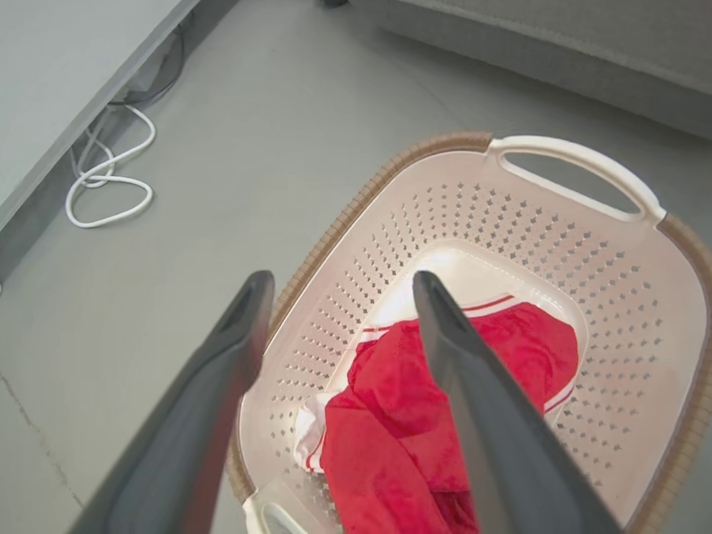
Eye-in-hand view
pixel (10,505) range from camera = 16.4 inches
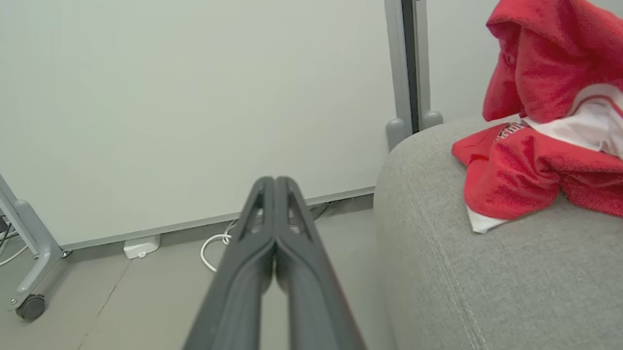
pixel (152,343) range from camera = 27.0 inches
